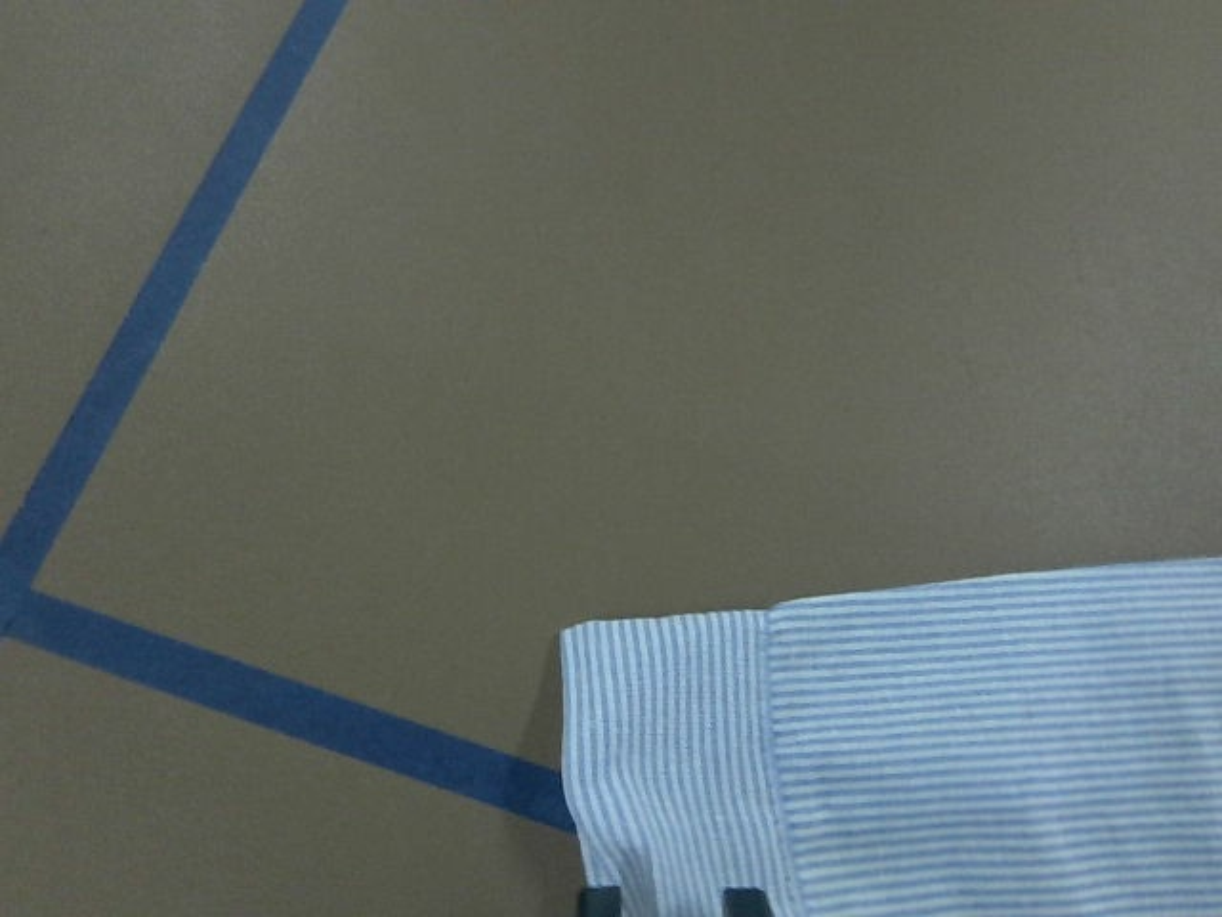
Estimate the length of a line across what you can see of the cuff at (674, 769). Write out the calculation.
True size ≈ 3.9 cm
Opposite edges: (564, 782), (763, 760)
Size in pixels = sqrt((763 - 564)^2 + (782 - 760)^2) = 200 px
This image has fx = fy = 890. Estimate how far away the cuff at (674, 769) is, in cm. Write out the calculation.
Depth = focal length * true size / size in pixels = 890 * 3.9 / 200 = 17.4 cm
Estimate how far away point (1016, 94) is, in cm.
24.1
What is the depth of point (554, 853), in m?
0.172
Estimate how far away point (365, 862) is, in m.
0.169
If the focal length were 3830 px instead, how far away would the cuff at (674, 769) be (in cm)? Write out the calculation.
Depth = focal length * true size / size in pixels = 3830 * 3.9 / 200 = 74.7 cm
